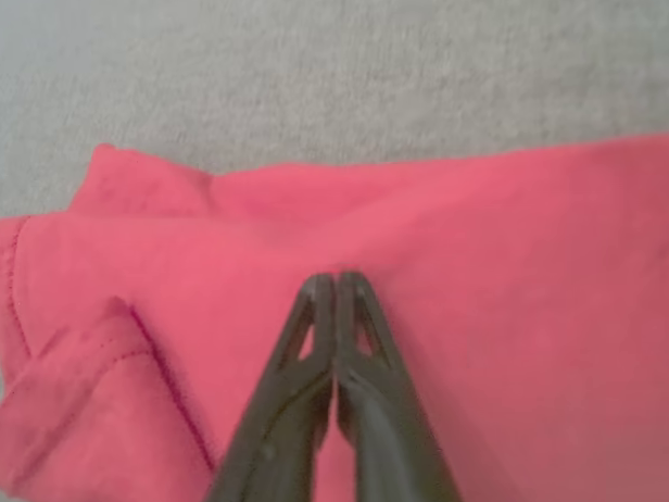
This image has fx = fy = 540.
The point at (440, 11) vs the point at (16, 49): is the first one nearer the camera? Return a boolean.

true

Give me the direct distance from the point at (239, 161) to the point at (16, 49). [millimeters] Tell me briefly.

~239 millimetres

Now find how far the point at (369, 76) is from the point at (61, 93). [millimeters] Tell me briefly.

189 millimetres or so.

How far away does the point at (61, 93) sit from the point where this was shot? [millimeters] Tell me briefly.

Approximately 273 millimetres.

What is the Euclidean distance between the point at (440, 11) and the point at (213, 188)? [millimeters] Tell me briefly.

Roughly 85 millimetres.

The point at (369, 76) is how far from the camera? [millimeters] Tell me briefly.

I'd say 164 millimetres.

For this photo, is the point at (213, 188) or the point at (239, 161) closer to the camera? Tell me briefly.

Should be the point at (213, 188).

